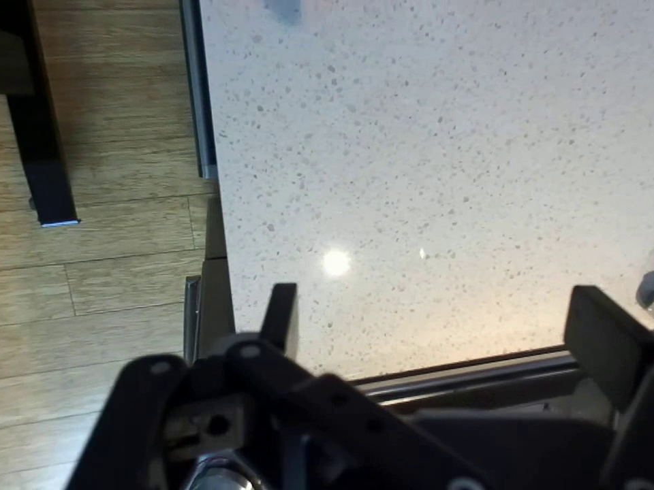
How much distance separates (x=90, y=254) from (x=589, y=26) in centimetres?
118.7

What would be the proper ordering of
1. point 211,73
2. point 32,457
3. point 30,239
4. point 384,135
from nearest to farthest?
point 211,73
point 384,135
point 30,239
point 32,457

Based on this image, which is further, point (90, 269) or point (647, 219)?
point (90, 269)

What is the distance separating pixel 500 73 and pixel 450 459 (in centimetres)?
32.9

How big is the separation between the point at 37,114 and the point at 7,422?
806mm

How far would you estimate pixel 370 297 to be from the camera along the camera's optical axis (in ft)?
1.228

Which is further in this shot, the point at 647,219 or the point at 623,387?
the point at 647,219

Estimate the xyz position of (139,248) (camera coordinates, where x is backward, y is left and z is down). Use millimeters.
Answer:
(-1265, 472, 10)

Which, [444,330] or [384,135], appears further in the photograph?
[444,330]

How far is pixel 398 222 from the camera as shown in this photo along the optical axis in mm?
362

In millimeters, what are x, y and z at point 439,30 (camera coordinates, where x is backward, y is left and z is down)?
(-329, -74, -142)

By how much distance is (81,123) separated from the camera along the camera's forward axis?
3.799ft

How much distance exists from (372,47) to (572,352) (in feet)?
0.782

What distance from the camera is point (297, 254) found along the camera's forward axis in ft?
1.158

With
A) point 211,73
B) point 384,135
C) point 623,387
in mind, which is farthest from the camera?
point 384,135

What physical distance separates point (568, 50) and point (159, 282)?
114.9 cm

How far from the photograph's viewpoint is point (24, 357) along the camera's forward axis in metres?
1.265

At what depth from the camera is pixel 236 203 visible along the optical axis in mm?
335

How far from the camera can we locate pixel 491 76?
1.135 ft

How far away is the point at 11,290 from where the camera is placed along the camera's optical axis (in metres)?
1.214

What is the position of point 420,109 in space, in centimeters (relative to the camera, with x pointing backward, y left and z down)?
(-34.1, -6.4, -9.3)

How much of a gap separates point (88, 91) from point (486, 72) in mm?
1057

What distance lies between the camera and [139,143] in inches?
47.26
